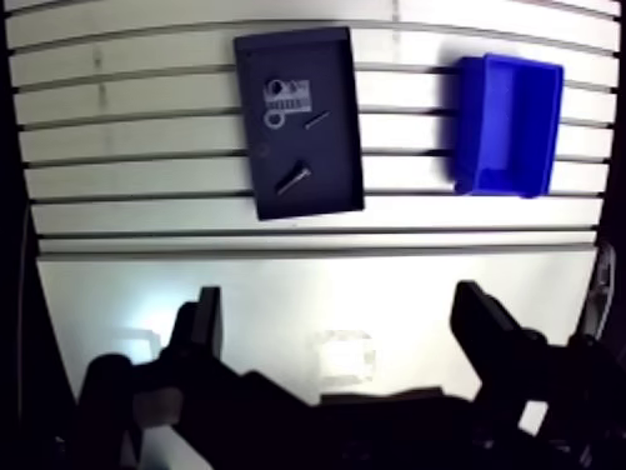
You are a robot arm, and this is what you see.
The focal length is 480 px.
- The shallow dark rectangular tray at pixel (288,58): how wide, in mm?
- 127 millimeters
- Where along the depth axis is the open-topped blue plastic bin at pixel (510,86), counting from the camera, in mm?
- 504 millimeters
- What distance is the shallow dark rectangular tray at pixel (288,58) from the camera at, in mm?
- 505 millimeters
